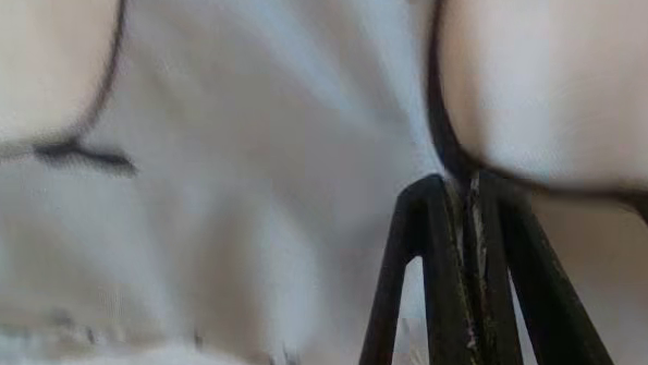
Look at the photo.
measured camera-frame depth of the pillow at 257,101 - 13cm
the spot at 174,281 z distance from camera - 15cm
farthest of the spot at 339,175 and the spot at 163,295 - the spot at 163,295
